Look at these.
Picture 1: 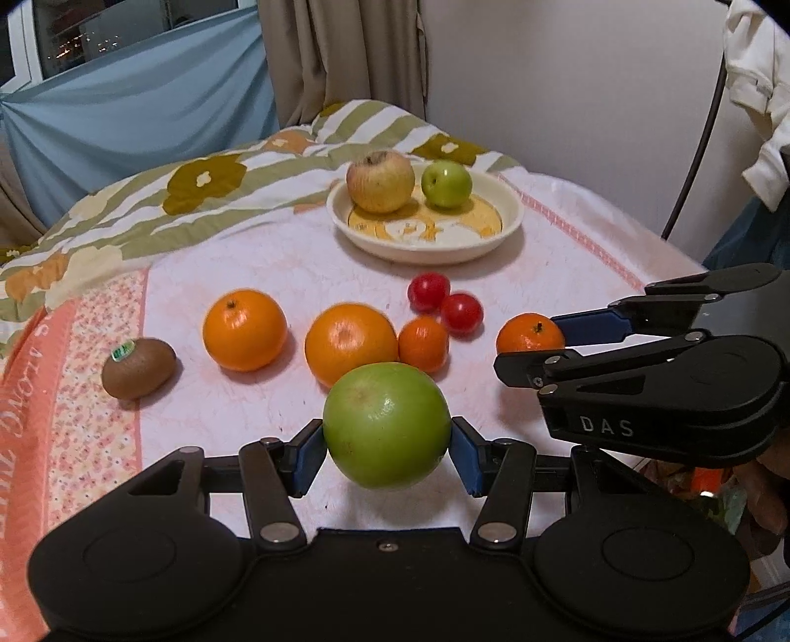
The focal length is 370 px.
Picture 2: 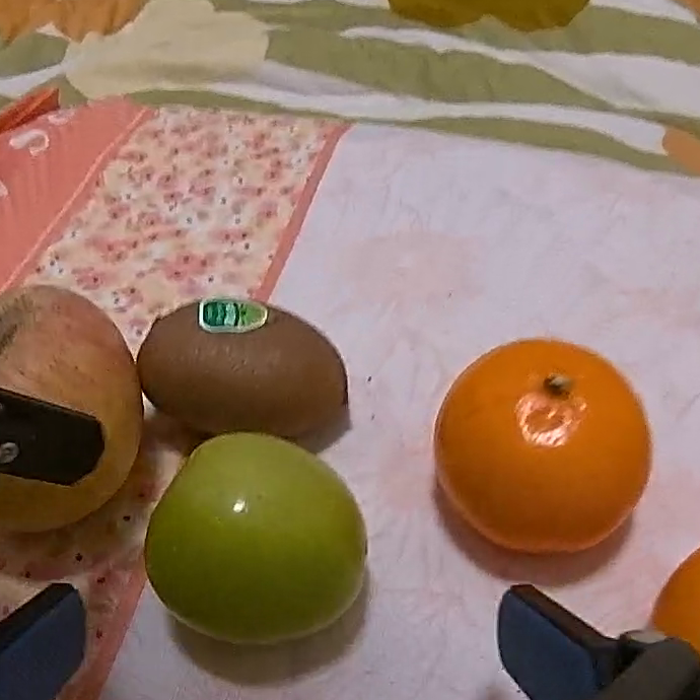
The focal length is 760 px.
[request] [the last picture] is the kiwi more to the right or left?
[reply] Left.
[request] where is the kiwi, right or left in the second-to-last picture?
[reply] Left.
